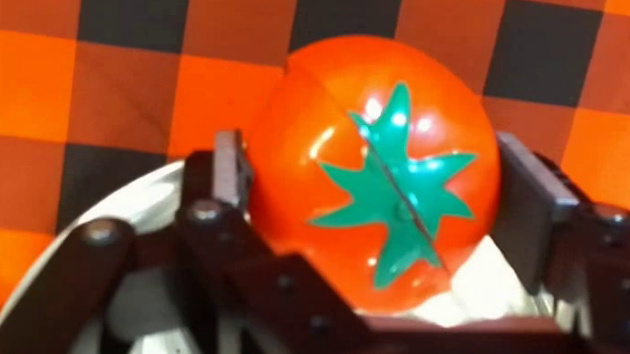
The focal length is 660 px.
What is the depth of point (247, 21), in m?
0.260
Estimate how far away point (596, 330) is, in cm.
8.9
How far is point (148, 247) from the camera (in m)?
0.120
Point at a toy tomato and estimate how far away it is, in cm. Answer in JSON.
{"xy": [369, 138], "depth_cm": 14.2}
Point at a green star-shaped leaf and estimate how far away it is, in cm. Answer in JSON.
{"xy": [398, 191], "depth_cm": 14.2}
